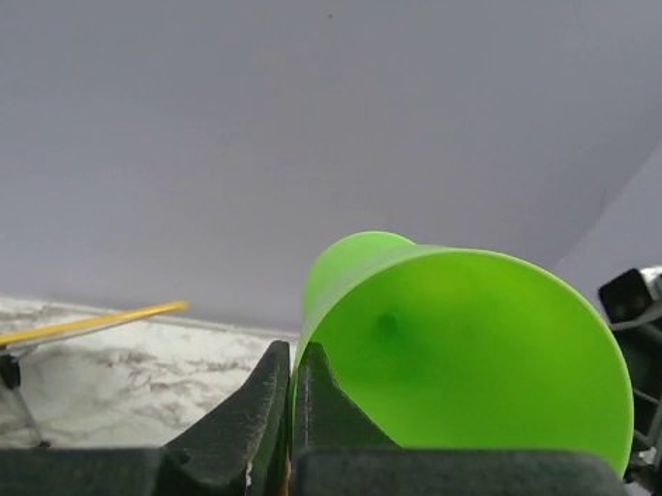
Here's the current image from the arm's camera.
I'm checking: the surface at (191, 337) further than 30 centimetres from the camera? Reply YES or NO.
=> YES.
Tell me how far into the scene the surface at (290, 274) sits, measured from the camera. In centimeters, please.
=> 86.9
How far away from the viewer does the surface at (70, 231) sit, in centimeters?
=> 71.0
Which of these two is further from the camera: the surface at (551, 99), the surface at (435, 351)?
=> surface at (551, 99)
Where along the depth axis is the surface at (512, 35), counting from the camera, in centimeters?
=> 70.6
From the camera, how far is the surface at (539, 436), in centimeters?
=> 15.2
